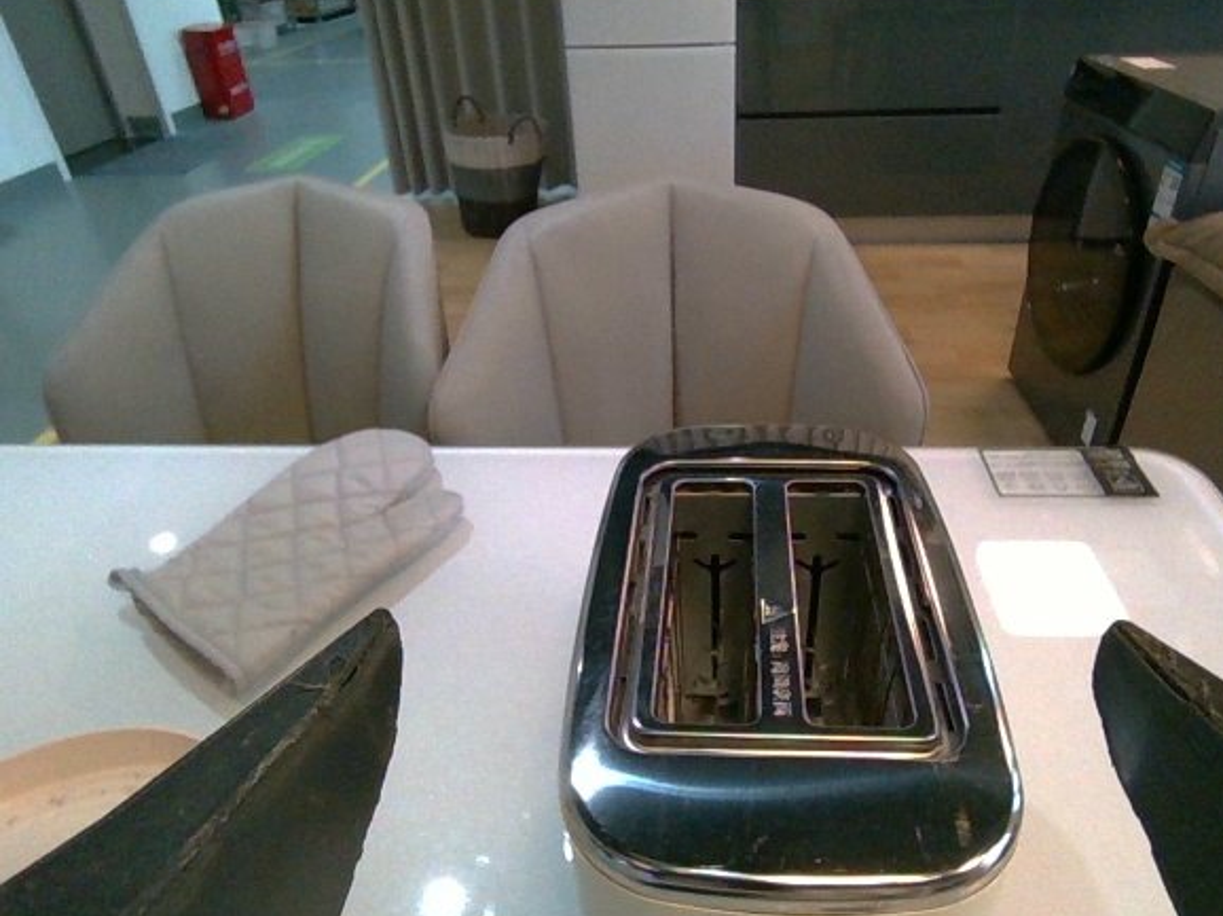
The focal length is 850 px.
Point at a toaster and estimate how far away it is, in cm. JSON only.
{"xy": [792, 779], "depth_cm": 26.3}
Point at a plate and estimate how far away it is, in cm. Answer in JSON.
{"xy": [58, 785], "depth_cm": 46.8}
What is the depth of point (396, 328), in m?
0.902
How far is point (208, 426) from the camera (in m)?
1.011
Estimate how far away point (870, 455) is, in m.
0.411
